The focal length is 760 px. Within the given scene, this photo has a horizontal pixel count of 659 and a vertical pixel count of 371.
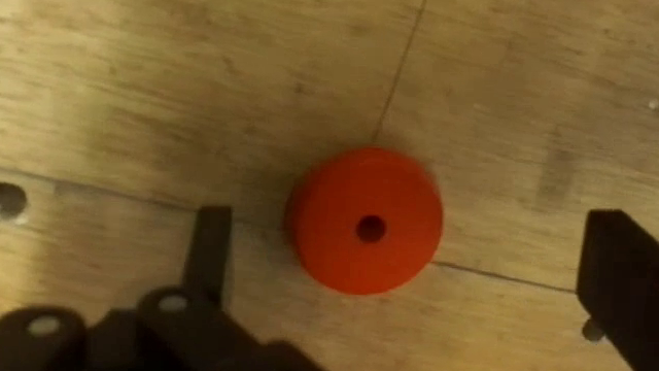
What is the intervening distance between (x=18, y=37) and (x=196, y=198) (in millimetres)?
53

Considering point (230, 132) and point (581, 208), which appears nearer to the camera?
point (230, 132)

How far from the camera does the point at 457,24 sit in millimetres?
166

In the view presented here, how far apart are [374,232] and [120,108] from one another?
61 mm

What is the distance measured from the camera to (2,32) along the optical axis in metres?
0.150

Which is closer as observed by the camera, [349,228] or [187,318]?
[187,318]

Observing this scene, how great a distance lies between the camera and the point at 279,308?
190 millimetres

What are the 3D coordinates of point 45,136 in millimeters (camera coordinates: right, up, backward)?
(-62, 11, -161)

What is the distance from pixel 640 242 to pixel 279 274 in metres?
0.081

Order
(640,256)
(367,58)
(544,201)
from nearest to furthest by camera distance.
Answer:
(640,256)
(367,58)
(544,201)

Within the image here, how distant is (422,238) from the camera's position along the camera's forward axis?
0.163 meters

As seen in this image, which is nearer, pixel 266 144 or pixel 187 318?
pixel 187 318

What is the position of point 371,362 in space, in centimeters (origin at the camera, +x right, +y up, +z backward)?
(1.0, -4.6, -20.1)

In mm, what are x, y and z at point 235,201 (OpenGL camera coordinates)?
(-22, -4, -175)

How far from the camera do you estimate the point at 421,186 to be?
159 mm

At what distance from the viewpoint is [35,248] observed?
0.563 ft

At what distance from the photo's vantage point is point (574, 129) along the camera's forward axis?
182 mm

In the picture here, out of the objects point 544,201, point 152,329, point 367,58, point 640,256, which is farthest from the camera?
point 544,201

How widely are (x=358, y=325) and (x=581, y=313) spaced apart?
0.194ft

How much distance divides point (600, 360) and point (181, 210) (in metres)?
0.122

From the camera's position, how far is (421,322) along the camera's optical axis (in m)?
0.199

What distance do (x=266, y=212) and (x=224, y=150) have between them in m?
0.019

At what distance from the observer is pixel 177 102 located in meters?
0.163
